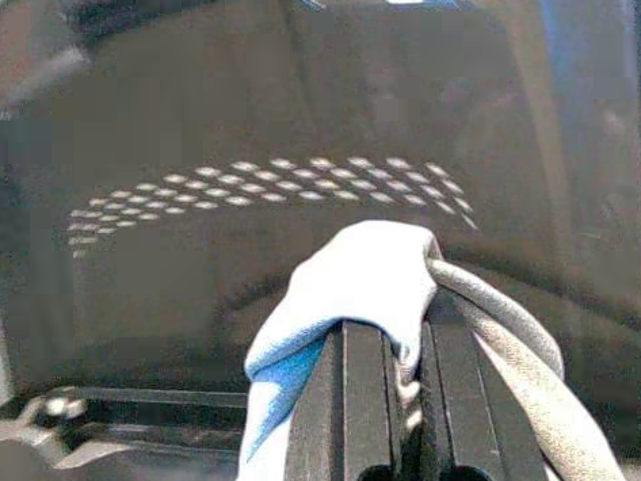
Compute the depth of point (274, 228) in camera coordinates. (Unit: millimeters) 319 mm.
I'm wondering how far point (334, 71) is from point (54, 374). (Unit: millimeters) 308 mm.
How far away from the viewer does point (518, 152) sit in millimeters? 248 mm.
Using depth, how far is point (274, 228) from point (235, 279) in millimeters? 46 mm.
